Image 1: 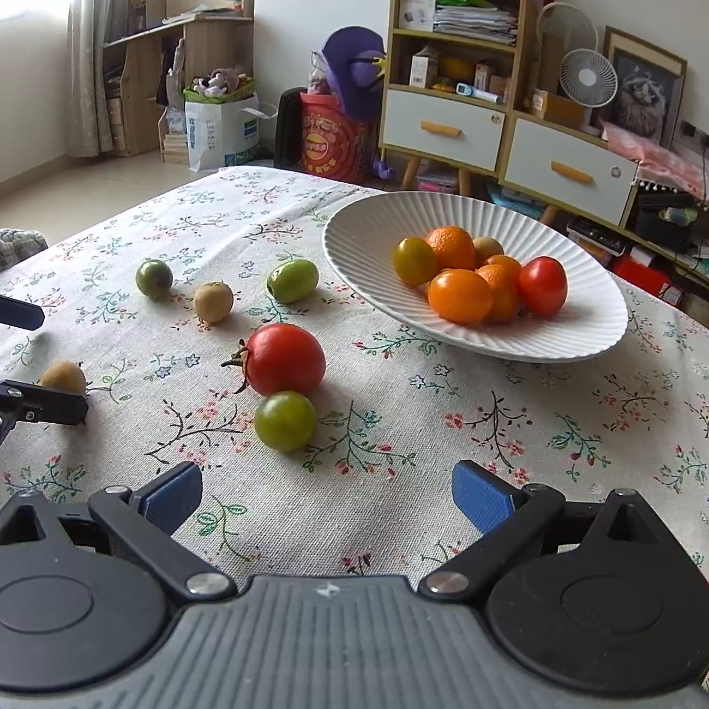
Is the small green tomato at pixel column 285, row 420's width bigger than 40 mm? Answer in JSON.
{"result": false}
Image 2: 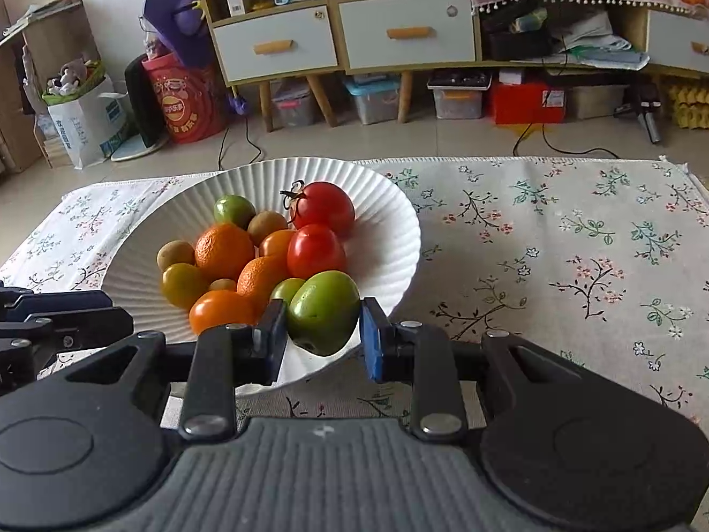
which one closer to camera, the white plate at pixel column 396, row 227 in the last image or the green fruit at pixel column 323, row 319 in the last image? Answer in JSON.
{"result": "green fruit"}
